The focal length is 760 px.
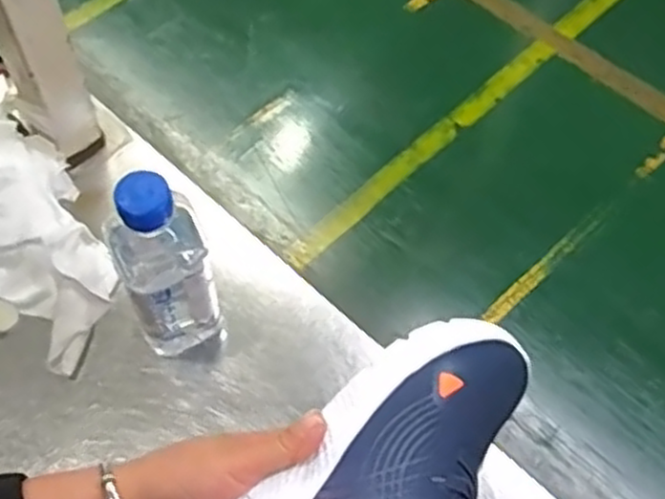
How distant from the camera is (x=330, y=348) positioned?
547 millimetres

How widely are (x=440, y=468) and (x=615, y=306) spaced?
0.925 feet

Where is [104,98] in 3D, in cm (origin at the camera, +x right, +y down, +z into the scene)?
(-21.3, -13.9, 70.8)

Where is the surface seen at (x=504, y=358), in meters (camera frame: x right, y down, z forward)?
(0.105, 0.068, 0.468)

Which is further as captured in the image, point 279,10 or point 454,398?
point 279,10

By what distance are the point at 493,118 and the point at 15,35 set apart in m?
0.413

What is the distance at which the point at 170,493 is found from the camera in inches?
14.33

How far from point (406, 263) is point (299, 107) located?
0.186 meters

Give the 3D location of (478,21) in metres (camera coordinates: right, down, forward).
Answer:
(0.144, -0.225, 0.778)

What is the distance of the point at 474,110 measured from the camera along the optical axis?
0.717 m

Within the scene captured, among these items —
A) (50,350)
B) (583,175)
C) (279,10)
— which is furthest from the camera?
(279,10)

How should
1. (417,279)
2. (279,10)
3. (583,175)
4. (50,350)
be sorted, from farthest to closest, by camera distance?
(279,10) → (583,175) → (417,279) → (50,350)

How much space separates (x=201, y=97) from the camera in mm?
706

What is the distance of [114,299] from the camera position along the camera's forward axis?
56.5 cm

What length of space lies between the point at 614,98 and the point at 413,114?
189 millimetres

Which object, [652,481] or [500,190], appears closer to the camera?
[652,481]

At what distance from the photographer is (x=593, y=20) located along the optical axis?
0.787 metres

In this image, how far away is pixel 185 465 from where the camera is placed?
0.368m

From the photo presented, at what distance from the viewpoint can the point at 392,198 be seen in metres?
0.659

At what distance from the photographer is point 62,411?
515mm

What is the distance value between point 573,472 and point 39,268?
1.383 ft

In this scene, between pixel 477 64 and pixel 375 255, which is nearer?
pixel 375 255

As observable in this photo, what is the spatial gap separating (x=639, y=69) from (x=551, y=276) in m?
0.272
